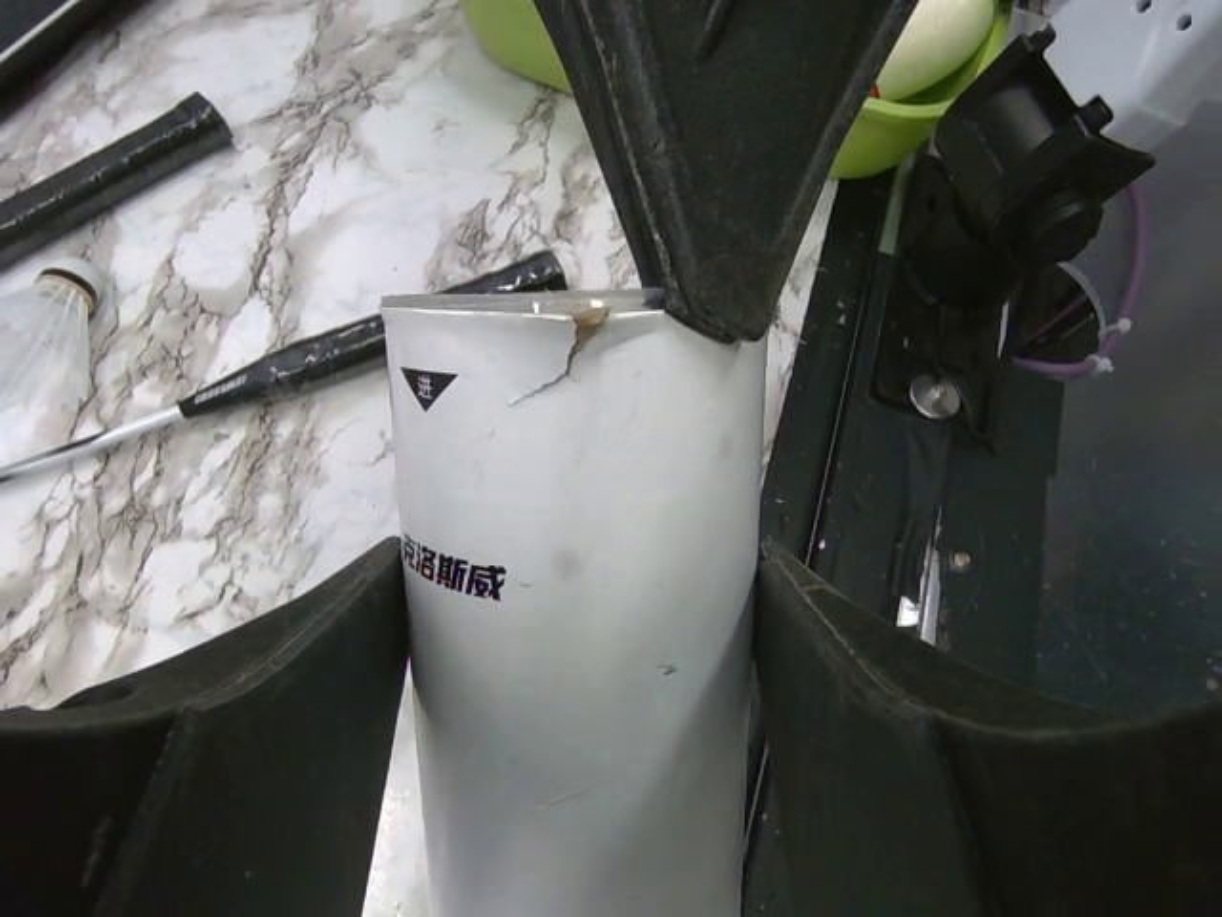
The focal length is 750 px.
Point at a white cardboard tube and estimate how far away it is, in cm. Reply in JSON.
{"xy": [579, 434], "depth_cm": 10.1}
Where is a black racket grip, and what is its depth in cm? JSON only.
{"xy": [58, 205], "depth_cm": 40.1}
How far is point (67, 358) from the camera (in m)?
0.384
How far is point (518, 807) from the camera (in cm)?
11.8
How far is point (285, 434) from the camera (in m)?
0.385
